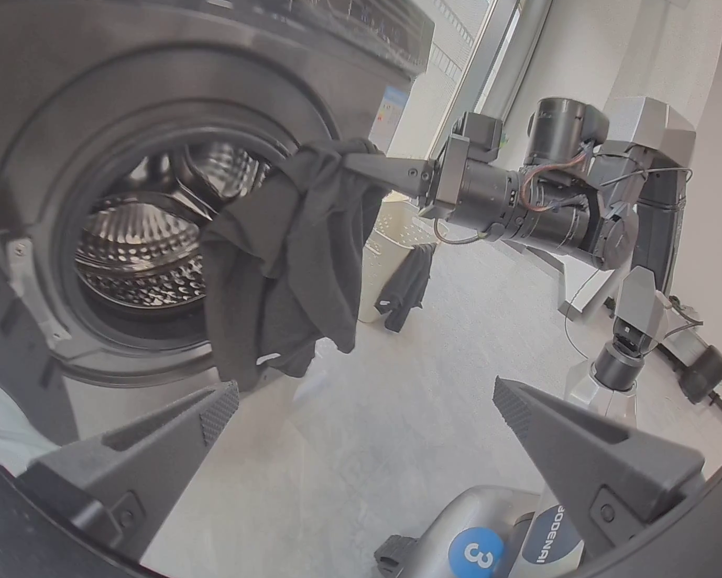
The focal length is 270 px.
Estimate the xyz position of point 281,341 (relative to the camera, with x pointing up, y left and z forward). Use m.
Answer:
(-0.056, 0.083, 0.280)

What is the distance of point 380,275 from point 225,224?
67.1cm

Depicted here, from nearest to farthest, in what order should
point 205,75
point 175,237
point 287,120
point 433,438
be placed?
1. point 205,75
2. point 287,120
3. point 175,237
4. point 433,438

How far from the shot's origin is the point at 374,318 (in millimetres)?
978

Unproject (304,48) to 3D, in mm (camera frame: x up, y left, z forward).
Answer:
(232, 57, 199)

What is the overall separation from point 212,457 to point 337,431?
303 millimetres

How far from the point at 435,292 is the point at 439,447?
29.81 inches

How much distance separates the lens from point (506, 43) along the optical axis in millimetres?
1330

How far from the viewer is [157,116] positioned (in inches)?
6.43

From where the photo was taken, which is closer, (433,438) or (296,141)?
(296,141)

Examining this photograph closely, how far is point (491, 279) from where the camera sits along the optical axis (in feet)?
5.425

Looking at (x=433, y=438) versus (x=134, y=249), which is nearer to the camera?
(x=134, y=249)

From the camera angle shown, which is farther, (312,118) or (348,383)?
(348,383)

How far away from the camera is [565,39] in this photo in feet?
3.827

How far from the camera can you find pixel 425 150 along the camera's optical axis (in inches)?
72.69

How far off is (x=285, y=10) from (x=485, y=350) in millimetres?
1230

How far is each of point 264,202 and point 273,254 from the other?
43 mm

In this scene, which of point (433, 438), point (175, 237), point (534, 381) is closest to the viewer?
point (175, 237)

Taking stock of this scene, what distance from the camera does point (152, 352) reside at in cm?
32.3

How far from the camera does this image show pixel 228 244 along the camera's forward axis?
0.697 ft

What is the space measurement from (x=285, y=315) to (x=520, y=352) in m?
1.253

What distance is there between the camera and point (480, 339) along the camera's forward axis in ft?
3.786

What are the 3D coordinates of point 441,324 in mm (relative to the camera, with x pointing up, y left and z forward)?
(-157, -343, 1142)
